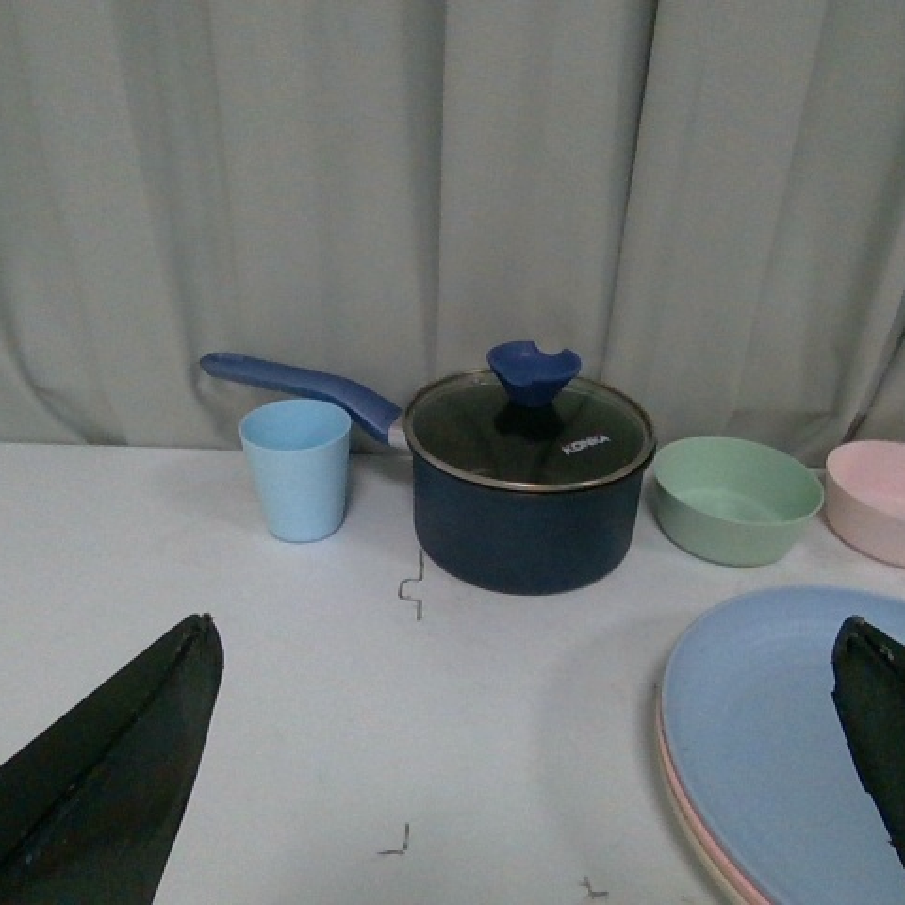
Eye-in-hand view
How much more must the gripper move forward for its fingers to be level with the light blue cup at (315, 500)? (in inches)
14.4 inches

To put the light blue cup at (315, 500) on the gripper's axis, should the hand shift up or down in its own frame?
down

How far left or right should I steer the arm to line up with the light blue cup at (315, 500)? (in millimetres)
left: 97 millimetres

